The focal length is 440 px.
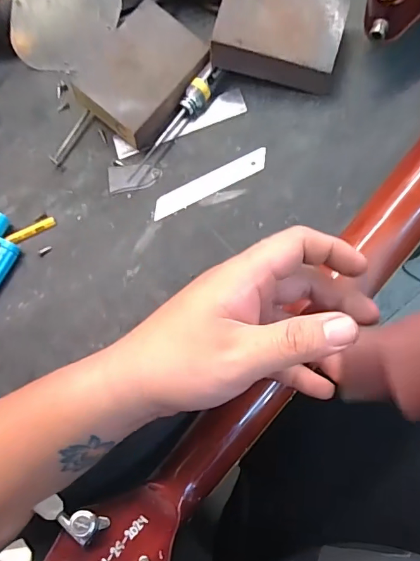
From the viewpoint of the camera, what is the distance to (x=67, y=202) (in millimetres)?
409

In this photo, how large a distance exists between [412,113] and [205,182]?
178 mm

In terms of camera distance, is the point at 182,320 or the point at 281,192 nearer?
the point at 182,320

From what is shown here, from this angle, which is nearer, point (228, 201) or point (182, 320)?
point (182, 320)

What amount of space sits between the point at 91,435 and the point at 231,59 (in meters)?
0.320

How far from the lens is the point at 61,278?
0.380m

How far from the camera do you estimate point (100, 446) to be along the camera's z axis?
0.252m

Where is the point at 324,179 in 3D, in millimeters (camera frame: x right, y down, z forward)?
(94, -80, 373)

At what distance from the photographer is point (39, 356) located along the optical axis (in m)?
0.359

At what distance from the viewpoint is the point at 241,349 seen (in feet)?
0.718

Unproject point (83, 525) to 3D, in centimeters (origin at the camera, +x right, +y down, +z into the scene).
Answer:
(-7.9, 15.3, 25.5)

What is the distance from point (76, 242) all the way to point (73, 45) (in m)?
0.190

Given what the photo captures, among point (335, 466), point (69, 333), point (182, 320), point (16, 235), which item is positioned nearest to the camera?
point (182, 320)

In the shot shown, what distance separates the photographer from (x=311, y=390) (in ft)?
0.883

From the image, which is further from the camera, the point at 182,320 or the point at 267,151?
the point at 267,151

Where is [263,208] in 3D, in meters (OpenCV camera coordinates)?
(0.044, -0.056, 0.371)

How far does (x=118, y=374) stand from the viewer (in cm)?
23.6

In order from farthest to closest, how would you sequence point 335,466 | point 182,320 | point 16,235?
1. point 335,466
2. point 16,235
3. point 182,320

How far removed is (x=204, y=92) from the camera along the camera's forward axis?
1.343 ft

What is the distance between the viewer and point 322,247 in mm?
258

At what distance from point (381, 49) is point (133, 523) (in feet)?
1.393

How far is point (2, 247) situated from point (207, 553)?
0.421m

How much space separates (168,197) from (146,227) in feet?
0.108
